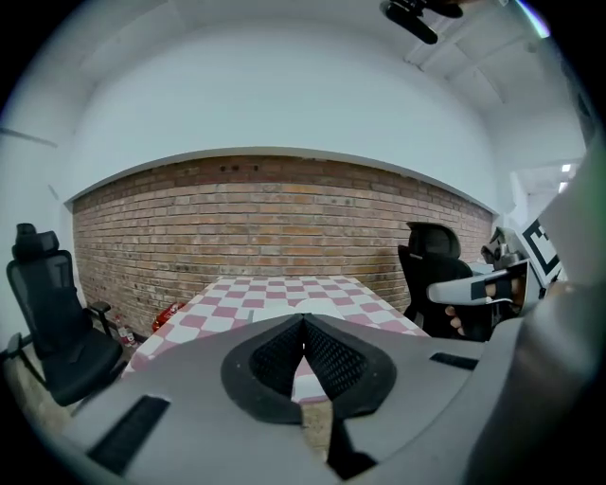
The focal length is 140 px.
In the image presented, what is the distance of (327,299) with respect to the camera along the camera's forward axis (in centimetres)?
55.9

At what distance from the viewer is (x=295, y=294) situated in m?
0.61

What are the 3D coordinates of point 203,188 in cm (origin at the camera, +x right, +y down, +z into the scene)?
(-56.5, -31.6, 69.7)

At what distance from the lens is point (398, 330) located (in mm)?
348

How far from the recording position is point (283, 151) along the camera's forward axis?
2.079 feet

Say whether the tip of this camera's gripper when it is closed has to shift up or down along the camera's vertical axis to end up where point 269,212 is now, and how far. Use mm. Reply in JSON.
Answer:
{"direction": "up", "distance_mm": 225}

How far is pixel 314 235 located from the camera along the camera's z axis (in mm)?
804

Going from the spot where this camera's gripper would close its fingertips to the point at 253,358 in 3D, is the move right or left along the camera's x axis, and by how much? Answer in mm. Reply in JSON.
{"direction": "left", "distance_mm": 29}

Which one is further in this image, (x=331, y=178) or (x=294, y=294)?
(x=331, y=178)

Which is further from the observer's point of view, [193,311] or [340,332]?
[193,311]

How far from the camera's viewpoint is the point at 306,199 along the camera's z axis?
0.78 meters

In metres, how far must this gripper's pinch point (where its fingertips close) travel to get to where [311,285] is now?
0.61

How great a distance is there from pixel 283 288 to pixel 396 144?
3.424 ft

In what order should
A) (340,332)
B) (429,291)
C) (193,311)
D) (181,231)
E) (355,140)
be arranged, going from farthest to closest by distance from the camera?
(181,231), (355,140), (429,291), (193,311), (340,332)

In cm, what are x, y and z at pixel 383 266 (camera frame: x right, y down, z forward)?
(55.6, 15.4, 88.4)

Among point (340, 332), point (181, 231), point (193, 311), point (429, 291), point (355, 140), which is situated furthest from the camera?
point (181, 231)

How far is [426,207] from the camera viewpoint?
885 mm

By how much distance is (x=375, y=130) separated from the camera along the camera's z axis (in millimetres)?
642

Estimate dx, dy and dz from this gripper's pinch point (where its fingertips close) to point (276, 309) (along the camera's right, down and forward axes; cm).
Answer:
(-9.9, 17.9, 36.8)

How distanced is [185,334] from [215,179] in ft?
2.49

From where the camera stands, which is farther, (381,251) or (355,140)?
(381,251)

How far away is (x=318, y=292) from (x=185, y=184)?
0.96 meters

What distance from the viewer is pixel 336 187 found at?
0.79 meters

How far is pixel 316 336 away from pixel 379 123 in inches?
41.55

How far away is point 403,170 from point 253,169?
90.6 cm

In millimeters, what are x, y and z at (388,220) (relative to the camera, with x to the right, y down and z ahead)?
(573, -157, 852)

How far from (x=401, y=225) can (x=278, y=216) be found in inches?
32.19
